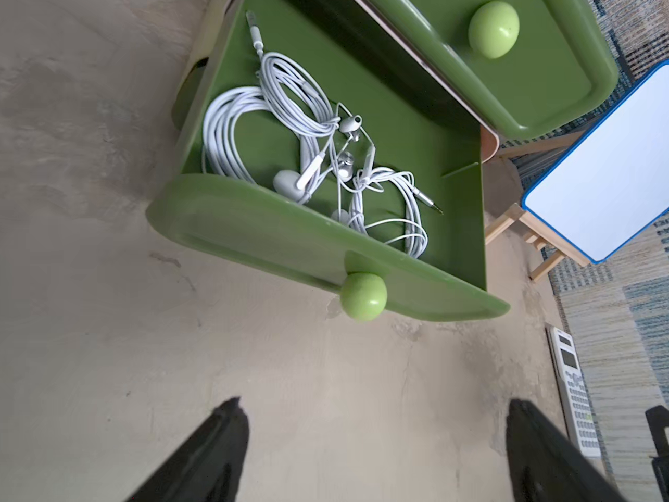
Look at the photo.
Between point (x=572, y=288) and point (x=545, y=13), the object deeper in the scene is point (x=572, y=288).
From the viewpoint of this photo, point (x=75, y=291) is 0.194 meters away.
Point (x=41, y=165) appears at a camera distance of 0.201 meters.
